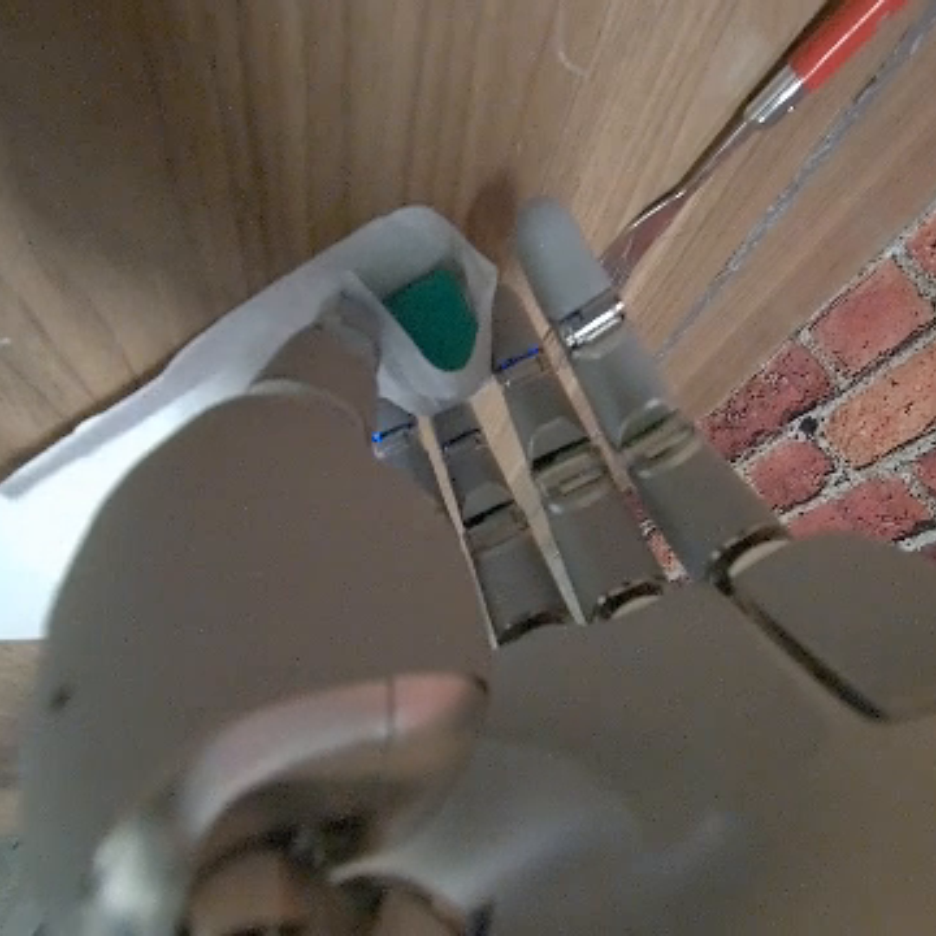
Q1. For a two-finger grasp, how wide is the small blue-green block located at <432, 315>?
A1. 0.015m

